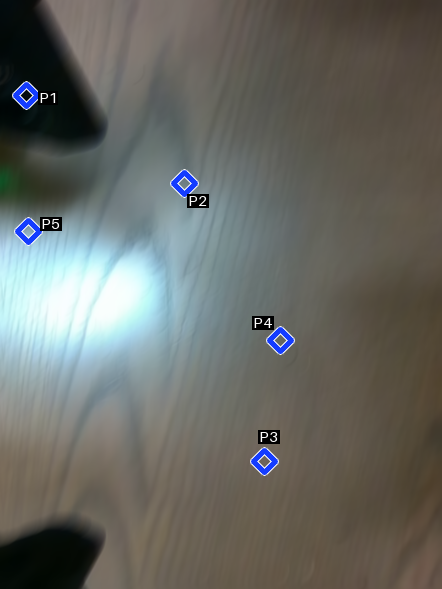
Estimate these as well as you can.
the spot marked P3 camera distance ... 0.27 meters
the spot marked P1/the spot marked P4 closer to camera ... the spot marked P1
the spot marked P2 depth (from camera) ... 0.29 meters
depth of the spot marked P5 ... 0.32 meters
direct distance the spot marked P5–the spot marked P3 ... 0.25 meters
